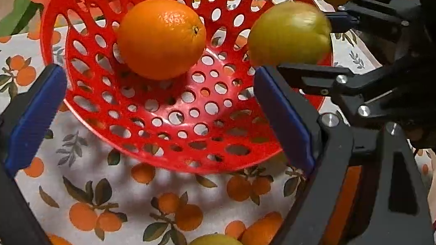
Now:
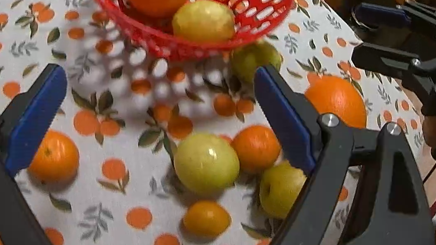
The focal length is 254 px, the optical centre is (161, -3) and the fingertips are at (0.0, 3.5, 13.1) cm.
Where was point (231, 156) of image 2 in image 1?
out of view
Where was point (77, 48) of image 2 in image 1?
[64, 123]
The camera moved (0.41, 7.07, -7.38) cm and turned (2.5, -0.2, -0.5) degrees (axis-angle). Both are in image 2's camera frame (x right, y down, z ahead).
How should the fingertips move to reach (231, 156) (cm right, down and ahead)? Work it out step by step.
In image 1: out of view, so can't triangulate
Depth ≈ 16.0 cm
Right of the camera ≈ 5.3 cm
Down from the camera ≈ 12.1 cm
From the fingertips = (right, down, depth) - fingertips = (5.3, 12.1, 16.0) - (0.0, 3.5, 13.1) = (5.3, 8.6, 2.9) cm
Would closing now pinch that exact spot? no
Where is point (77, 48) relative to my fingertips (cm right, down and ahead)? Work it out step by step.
In image 1: (64, 123)
Lens distortion: too large to triangulate
Depth ≈ 27.9 cm
Right of the camera ≈ -9.7 cm
Down from the camera ≈ 5.9 cm
From the fingertips = (right, down, depth) - fingertips = (-9.7, 5.9, 27.9) - (0.0, 3.5, 13.1) = (-9.7, 2.4, 14.8) cm
Would closing now pinch that exact spot? no
